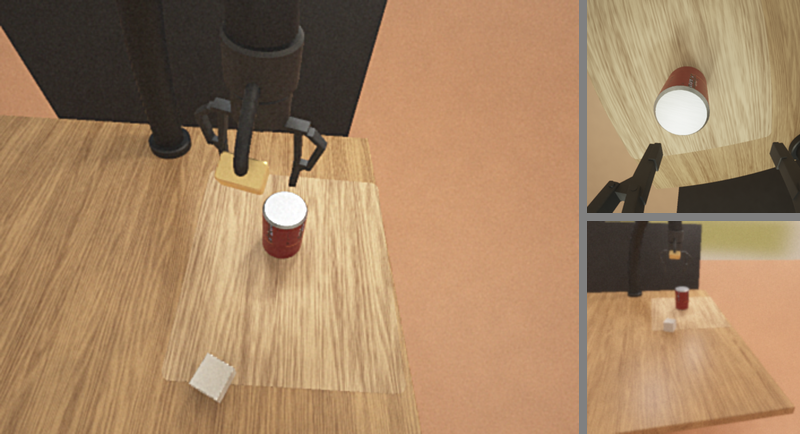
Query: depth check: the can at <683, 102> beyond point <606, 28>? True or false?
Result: false
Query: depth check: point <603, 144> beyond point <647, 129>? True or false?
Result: true
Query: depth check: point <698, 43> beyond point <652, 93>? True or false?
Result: false
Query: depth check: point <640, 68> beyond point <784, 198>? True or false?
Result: false
